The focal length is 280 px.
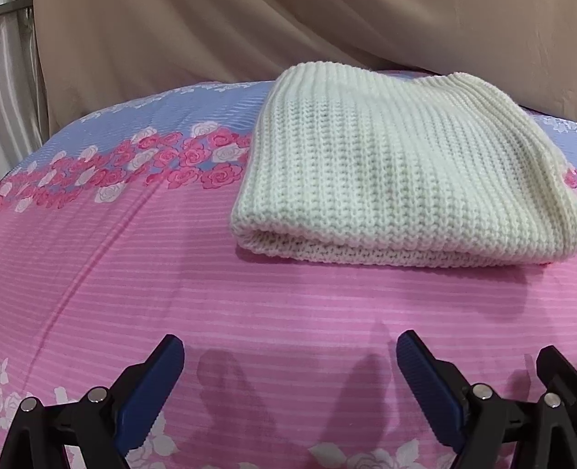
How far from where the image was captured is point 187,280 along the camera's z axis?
0.16 meters

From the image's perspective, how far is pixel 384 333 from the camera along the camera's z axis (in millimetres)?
127

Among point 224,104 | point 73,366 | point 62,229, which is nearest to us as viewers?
point 73,366

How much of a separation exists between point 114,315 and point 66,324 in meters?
0.04

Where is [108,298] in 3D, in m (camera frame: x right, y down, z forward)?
(-0.113, 0.038, 0.148)

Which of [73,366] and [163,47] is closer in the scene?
[73,366]

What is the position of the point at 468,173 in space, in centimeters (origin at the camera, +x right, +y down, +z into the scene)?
(10.6, -3.8, 14.1)

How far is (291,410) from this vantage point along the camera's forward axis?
0.10 m

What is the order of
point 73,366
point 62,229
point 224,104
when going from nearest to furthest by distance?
point 73,366 < point 62,229 < point 224,104

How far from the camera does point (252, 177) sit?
150 mm

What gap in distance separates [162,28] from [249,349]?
591mm

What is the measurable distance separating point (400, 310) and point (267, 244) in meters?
0.08

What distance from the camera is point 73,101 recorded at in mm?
461

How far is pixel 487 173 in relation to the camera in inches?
5.64

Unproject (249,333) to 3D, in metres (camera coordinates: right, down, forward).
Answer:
(-0.019, 0.048, 0.131)

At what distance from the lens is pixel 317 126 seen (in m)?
0.15

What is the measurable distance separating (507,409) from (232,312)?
5.07 inches

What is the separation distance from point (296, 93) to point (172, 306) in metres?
0.15

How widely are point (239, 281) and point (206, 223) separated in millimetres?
57

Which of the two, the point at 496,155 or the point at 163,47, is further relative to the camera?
the point at 163,47

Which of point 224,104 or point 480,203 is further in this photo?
point 224,104

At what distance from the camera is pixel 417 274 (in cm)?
15.1

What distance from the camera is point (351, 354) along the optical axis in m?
0.12
